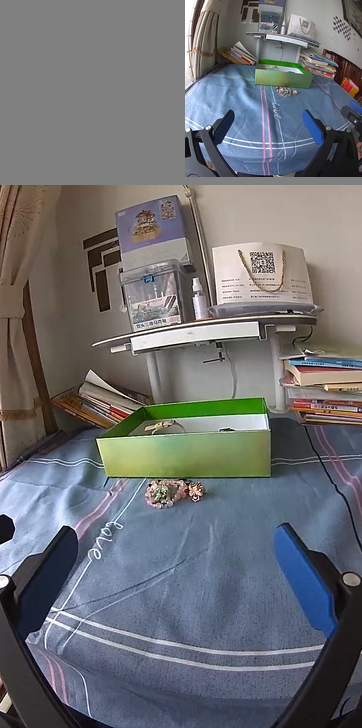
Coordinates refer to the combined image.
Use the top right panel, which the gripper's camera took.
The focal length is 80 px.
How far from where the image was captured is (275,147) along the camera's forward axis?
153mm

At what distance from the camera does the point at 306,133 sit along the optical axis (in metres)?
0.192

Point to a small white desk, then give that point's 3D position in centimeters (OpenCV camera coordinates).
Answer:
(281,38), at (4.8, -26.9, 39.0)

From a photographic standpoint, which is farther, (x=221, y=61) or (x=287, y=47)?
(x=287, y=47)

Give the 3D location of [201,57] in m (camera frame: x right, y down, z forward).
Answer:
(-0.374, -0.161, 0.292)

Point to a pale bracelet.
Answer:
[270, 67]

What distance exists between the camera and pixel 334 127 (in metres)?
0.207

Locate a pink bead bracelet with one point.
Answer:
(283, 91)

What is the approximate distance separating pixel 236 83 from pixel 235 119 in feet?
0.639

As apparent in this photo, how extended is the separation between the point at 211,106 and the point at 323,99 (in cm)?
45.8

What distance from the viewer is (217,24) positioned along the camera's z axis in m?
0.329

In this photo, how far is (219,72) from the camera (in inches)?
16.67

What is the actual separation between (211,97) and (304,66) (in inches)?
24.39

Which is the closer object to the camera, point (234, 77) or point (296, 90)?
point (296, 90)

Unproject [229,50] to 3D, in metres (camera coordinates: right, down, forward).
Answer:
(-0.310, -0.274, 0.493)

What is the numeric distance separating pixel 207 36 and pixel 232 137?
48.7cm

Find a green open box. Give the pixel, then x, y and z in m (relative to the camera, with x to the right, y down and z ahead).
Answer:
(283, 80), at (0.046, -0.035, 0.370)

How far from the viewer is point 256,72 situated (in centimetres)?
33.7

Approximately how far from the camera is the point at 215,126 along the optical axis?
63 millimetres

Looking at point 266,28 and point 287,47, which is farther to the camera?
point 287,47

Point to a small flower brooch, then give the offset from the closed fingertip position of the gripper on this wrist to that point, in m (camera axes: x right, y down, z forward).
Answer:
[295,91], offset (0.099, -0.017, 0.215)

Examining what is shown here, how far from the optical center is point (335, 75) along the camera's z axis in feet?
2.799
